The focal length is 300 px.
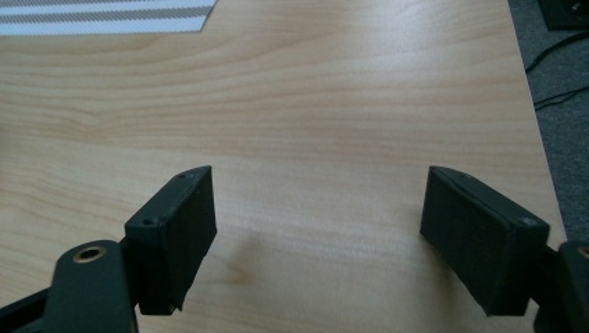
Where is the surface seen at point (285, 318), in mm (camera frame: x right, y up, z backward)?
(-3, -50, -98)

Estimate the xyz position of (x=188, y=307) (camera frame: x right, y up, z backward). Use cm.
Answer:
(-3.7, -4.9, -10.4)

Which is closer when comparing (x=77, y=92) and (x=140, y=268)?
(x=140, y=268)

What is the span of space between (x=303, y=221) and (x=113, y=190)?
88mm

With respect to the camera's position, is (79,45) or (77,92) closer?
(77,92)

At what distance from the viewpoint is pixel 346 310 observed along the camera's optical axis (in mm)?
96

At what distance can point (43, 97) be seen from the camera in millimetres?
180

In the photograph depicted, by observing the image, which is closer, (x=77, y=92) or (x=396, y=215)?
(x=396, y=215)

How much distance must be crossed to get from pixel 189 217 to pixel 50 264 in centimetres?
8.8

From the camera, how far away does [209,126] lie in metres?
0.146

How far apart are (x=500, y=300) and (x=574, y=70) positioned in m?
1.282

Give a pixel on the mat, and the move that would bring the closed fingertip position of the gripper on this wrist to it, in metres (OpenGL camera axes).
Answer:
(104, 17), offset (-0.146, 0.115, -0.105)

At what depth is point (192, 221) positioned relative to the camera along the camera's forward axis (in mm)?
79

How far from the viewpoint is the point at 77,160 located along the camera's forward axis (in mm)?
149

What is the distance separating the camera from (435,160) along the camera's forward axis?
11.8 centimetres

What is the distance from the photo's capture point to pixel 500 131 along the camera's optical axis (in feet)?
0.393

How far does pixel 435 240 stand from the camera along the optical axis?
9.5 cm
